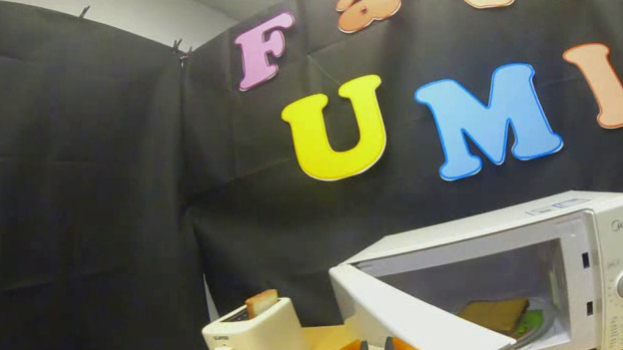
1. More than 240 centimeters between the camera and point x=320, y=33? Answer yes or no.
no
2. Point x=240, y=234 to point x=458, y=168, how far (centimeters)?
The distance is about 73.8 centimeters.
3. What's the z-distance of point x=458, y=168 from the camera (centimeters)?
The camera is 76.9 centimeters from point x=458, y=168.
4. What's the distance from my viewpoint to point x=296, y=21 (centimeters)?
That's 113.0 centimeters.
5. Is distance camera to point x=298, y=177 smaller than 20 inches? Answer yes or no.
no
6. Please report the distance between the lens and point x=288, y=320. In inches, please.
Roughly 24.4 inches.
